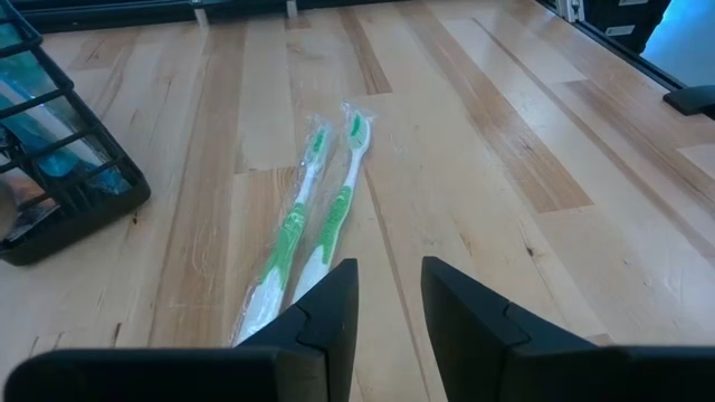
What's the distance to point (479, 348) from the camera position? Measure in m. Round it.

0.07 m

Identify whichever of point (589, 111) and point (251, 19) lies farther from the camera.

point (251, 19)

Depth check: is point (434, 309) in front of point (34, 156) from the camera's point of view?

yes

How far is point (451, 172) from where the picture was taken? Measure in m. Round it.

0.24 m

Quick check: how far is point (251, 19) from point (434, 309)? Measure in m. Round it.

0.45 m

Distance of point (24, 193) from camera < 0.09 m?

no

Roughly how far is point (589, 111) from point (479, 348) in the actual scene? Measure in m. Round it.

0.29 m

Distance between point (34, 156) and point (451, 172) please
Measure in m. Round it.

0.23 m

